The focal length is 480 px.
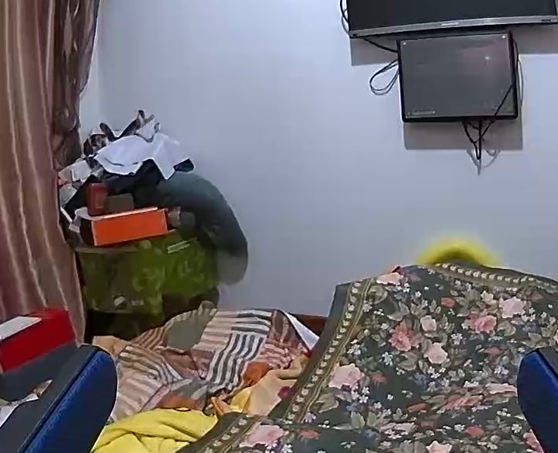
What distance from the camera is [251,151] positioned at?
1.921 m

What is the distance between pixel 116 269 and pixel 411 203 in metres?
1.126

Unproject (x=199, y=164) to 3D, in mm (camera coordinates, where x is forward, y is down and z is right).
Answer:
(2049, -265, -347)

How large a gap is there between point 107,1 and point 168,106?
29.10 inches

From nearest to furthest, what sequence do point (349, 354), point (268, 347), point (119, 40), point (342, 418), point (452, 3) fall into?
point (342, 418), point (349, 354), point (268, 347), point (452, 3), point (119, 40)

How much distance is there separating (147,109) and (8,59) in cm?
69.9

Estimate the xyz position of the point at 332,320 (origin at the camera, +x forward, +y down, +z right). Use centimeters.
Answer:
(89.4, 17.8, 10.0)

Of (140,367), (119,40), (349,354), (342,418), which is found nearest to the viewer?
(342,418)

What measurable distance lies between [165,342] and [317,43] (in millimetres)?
1183

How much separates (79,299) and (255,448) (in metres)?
1.582

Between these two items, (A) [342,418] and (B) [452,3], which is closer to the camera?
(A) [342,418]

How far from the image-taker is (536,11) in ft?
4.131

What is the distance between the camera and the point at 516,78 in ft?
4.406

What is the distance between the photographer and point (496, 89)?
1371mm

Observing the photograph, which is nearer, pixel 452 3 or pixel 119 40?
pixel 452 3

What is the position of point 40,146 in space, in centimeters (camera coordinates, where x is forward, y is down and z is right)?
(184.7, -33.1, -101.7)

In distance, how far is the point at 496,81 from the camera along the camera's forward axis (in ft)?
4.477

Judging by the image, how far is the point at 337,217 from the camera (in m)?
1.808

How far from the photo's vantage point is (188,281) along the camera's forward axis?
6.168 ft

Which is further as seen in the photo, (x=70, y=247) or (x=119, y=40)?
(x=119, y=40)

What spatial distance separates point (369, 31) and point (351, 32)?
7.0 centimetres

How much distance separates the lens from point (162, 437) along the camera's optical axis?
62.4 centimetres

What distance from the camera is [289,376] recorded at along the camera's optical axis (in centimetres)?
86.4
